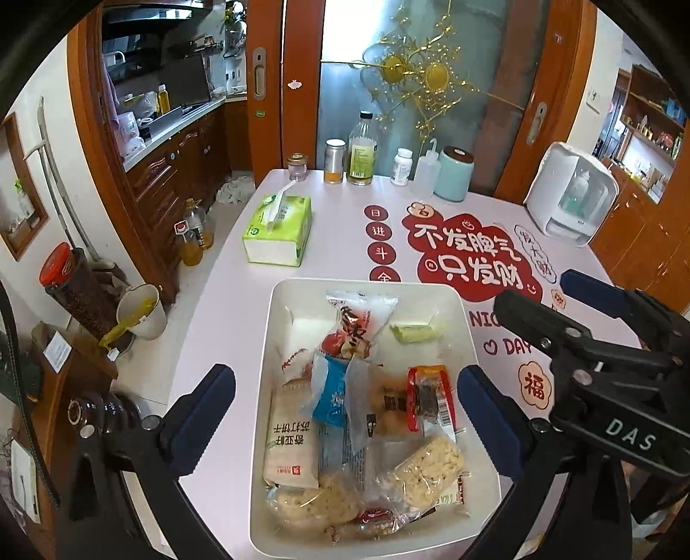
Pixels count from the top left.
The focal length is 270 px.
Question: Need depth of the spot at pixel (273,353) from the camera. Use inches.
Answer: 11.7in.

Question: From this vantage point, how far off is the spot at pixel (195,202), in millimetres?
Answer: 1330mm.

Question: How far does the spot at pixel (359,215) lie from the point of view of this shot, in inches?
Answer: 22.3in.

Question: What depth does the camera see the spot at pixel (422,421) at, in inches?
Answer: 11.1in.

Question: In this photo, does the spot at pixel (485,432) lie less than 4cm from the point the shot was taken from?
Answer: No.

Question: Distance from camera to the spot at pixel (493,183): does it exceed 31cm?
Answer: Yes.

